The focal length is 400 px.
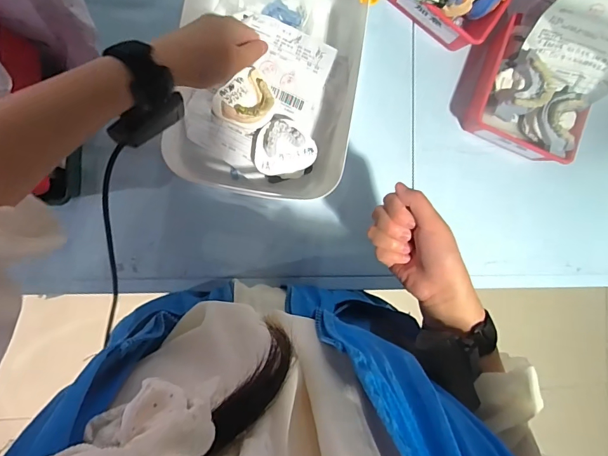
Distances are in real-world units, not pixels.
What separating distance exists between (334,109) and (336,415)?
0.399m

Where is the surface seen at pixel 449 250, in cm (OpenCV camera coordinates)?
(13.6, 2.0, 37.5)

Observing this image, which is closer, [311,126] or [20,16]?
[20,16]

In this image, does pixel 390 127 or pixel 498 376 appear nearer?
pixel 498 376

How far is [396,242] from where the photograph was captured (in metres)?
0.402

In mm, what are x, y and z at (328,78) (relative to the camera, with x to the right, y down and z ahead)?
(34, -205, 532)

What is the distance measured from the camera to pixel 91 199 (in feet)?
1.699

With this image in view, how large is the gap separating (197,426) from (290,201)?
398mm

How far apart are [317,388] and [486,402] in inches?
8.79

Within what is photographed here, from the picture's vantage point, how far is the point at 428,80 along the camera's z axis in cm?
58.6

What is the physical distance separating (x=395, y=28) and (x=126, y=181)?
0.436m

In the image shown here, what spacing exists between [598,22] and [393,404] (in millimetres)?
526

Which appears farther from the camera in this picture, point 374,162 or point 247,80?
point 374,162

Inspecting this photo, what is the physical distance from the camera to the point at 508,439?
377 mm

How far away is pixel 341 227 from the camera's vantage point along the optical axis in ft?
1.884

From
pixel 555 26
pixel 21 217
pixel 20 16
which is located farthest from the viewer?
pixel 555 26

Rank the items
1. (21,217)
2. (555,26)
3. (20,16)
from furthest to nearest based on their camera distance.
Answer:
1. (555,26)
2. (20,16)
3. (21,217)

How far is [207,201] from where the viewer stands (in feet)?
1.807

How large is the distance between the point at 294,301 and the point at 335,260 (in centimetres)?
12.5

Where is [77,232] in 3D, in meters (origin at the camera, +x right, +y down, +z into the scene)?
(-0.288, 0.003, 0.521)

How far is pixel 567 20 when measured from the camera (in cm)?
48.0

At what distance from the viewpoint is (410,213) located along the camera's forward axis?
1.271 ft

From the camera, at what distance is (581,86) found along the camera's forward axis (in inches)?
21.85
